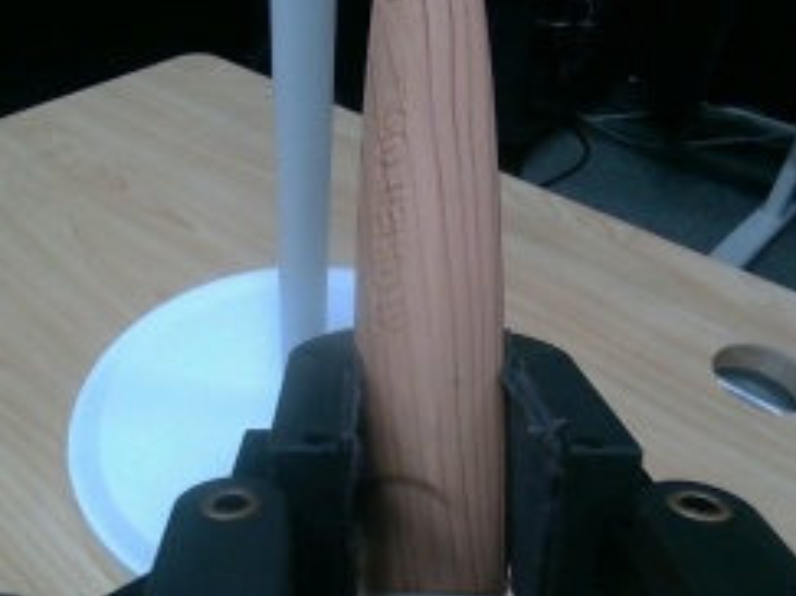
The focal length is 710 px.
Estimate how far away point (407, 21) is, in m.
0.100
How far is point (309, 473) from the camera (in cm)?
7.4
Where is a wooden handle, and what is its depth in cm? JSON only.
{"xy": [427, 325], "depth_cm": 9.3}
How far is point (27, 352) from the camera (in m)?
0.368
